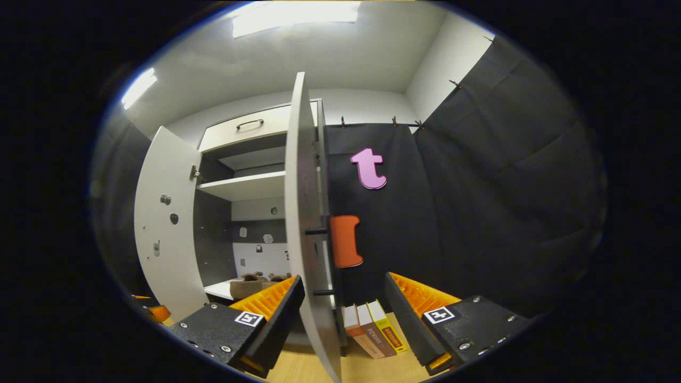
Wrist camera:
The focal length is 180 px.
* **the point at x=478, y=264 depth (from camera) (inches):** 22.5
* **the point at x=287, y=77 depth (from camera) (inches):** 56.4
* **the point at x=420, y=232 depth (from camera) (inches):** 35.7
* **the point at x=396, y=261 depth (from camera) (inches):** 33.6
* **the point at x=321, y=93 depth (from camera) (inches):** 64.2
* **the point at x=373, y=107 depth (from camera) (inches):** 63.9
